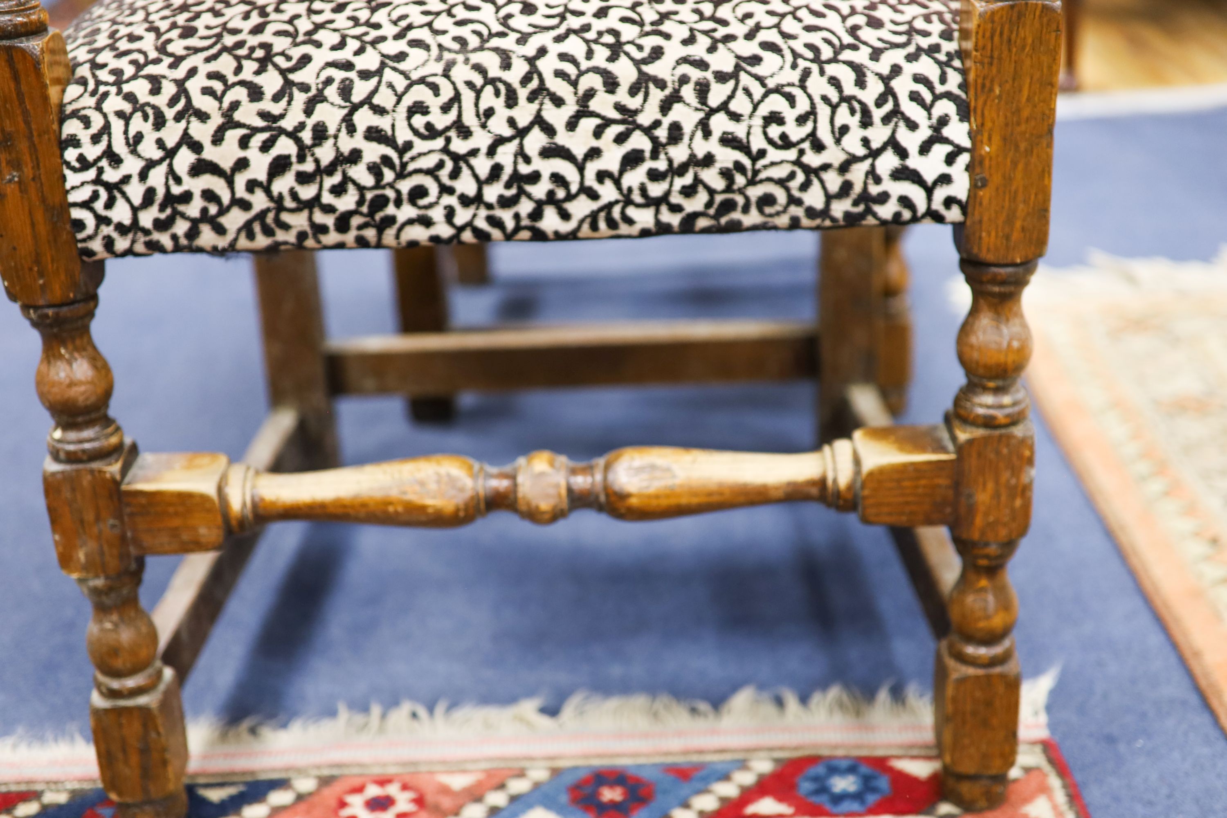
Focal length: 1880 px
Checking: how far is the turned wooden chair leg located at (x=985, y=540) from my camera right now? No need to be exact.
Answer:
about 40 in
